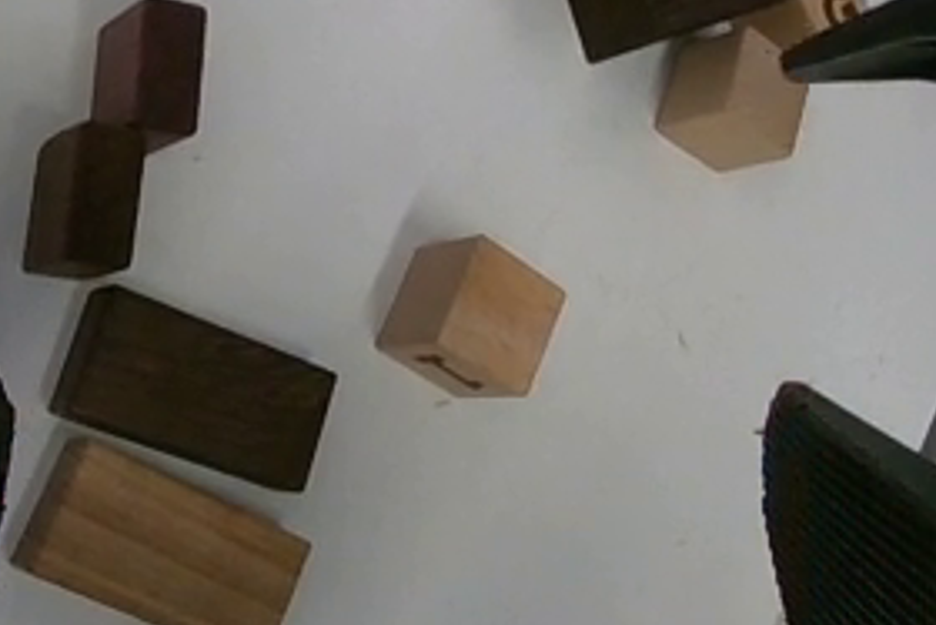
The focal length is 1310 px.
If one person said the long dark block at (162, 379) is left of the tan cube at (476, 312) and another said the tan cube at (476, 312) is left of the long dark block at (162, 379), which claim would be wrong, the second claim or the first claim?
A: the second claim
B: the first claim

A

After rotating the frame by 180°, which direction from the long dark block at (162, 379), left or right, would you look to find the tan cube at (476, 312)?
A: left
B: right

A

